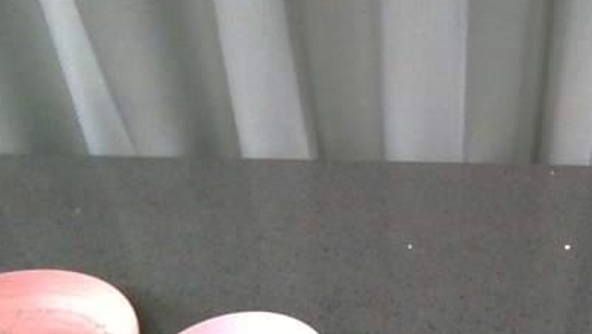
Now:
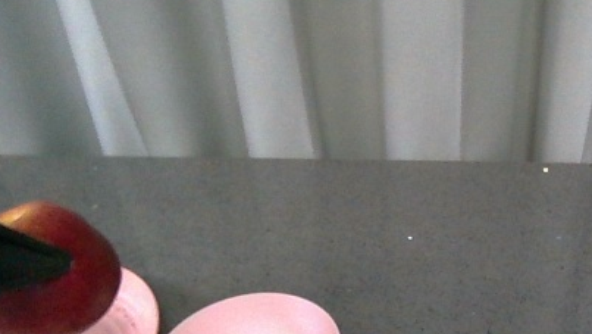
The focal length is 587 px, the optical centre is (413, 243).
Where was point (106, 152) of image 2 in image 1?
[92, 151]
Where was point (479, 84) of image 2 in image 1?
[484, 83]
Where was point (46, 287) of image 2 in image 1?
moved
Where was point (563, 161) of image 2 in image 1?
[571, 163]
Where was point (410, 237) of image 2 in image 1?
[410, 246]
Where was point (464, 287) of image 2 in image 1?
[467, 302]
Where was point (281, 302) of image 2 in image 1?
[270, 322]
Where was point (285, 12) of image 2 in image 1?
[279, 6]
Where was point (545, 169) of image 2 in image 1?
[552, 172]
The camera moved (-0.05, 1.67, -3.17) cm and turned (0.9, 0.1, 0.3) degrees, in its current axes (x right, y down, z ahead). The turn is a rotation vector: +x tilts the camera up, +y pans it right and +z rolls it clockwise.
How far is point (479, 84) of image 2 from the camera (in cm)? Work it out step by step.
In image 1: (484, 83)
Lens distortion: small
With the camera's turn undone = (484, 83) rotated by (-0.9, -0.1, -0.3) degrees = (482, 93)
Disparity in y = 93 − 84 = 9 px, too small to triangulate
Depth ≈ 66.1 cm
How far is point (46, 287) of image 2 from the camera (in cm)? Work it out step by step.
In image 1: it moved, so can't triangulate
Depth ≈ 28.8 cm
